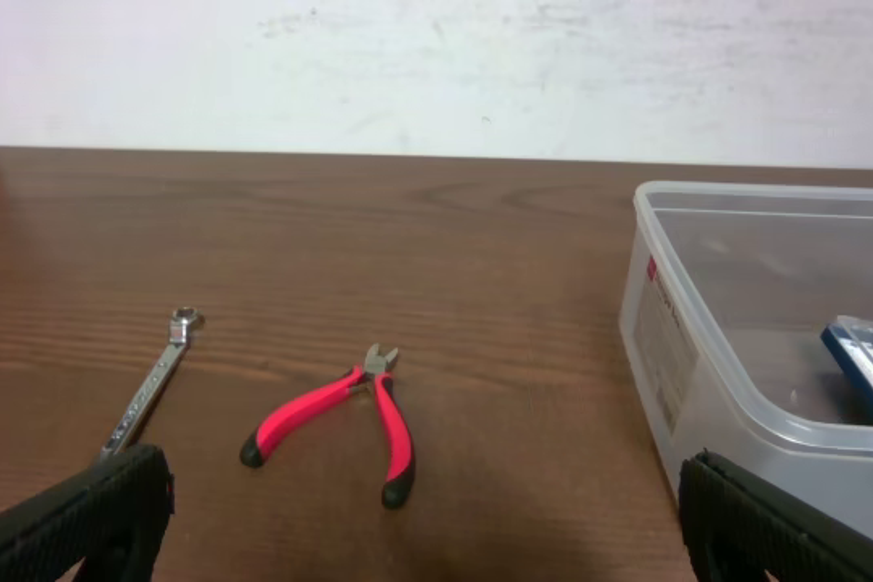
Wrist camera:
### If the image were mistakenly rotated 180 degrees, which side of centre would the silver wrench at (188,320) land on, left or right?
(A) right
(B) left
A

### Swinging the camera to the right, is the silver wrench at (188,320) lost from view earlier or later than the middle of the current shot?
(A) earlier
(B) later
A

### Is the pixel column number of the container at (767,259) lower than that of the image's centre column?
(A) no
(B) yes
A

